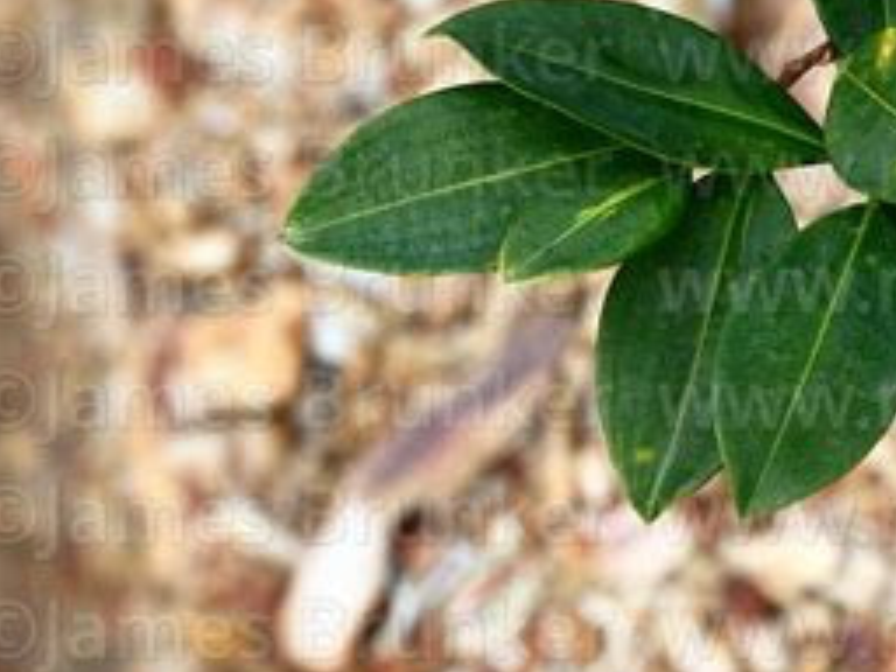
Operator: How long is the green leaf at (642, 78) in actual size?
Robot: 1.9 inches
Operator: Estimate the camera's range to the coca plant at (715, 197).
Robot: 17.7 inches
